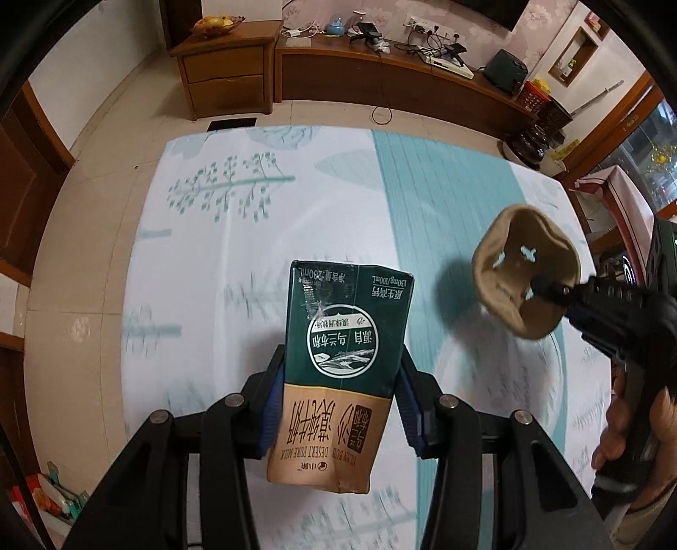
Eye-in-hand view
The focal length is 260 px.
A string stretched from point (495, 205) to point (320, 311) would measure 257 millimetres.
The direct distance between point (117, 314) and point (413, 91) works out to 1795 millimetres.
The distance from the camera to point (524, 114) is 1145 millimetres.
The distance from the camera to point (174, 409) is 144 millimetres.
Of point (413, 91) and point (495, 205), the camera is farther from point (413, 91).
